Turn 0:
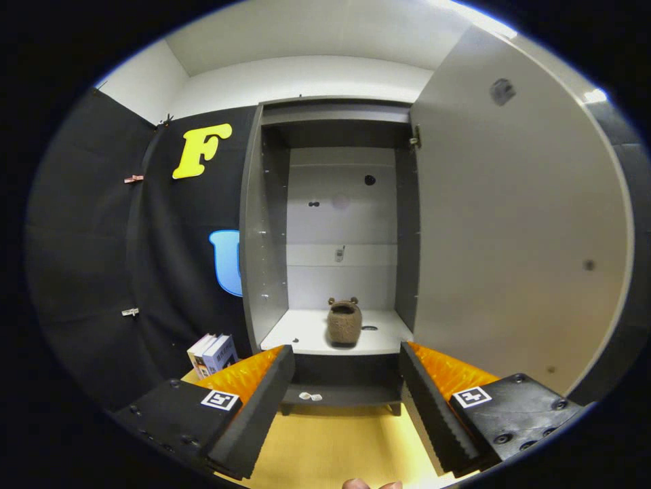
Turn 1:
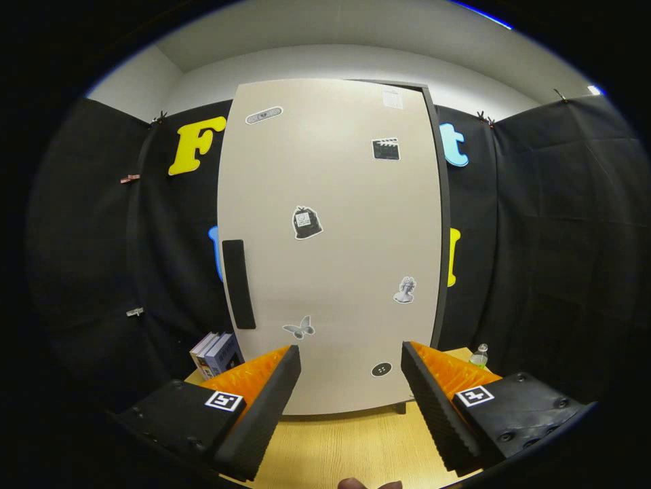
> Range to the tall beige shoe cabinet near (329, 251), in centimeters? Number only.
31.8
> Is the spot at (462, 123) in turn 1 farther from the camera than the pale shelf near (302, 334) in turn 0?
Yes.
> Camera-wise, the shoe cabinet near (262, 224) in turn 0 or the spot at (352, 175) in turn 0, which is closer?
shoe cabinet near (262, 224) in turn 0
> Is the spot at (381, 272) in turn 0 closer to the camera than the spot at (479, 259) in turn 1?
Yes.
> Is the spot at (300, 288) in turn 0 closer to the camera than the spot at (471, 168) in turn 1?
Yes.
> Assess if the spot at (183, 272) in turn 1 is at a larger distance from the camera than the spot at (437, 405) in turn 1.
Yes.
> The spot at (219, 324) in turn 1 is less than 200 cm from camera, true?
Yes.
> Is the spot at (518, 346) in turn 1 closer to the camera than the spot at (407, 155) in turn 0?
No.
